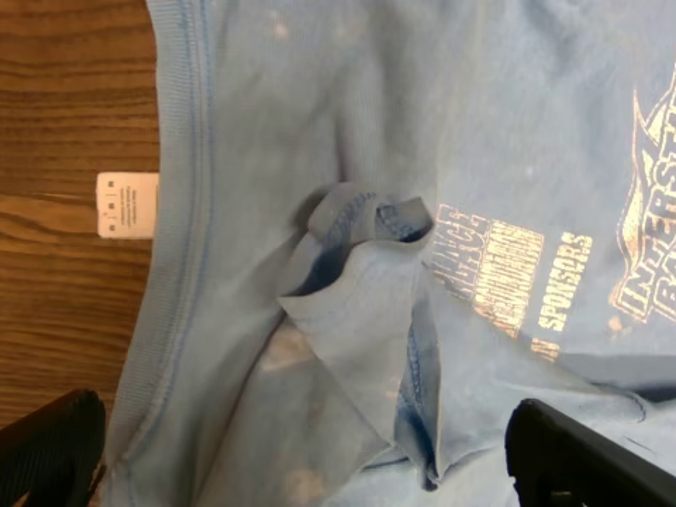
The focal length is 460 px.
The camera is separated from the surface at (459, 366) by eight inches.
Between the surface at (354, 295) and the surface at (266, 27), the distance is four inches.
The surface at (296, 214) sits seven inches from the camera.
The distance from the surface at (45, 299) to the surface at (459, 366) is seven inches.
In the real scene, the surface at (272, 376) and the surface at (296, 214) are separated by three inches, point to point.
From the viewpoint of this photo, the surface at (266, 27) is seven inches away.
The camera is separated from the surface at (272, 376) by seven inches.
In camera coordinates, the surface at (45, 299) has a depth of seven inches.
